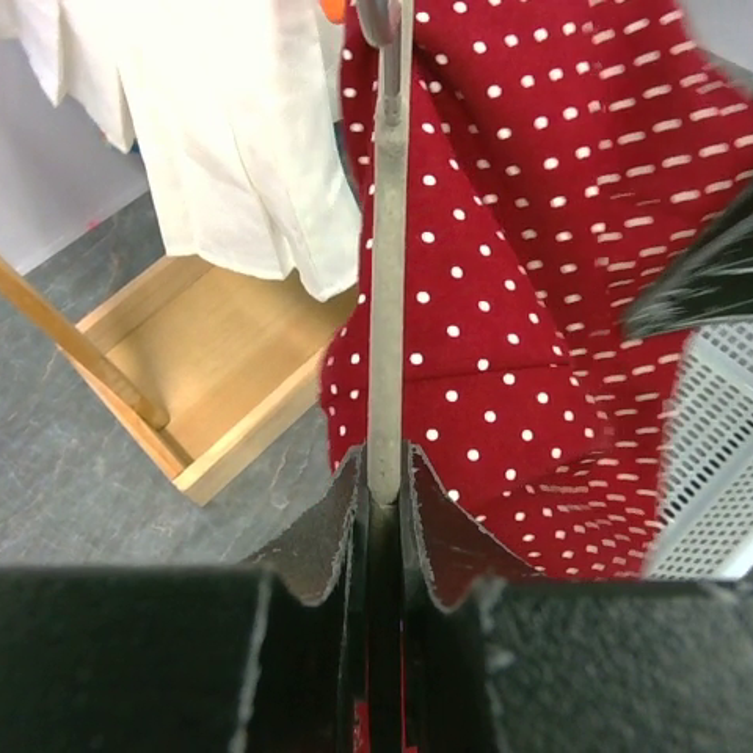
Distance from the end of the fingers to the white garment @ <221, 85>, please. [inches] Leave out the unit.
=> 10.3
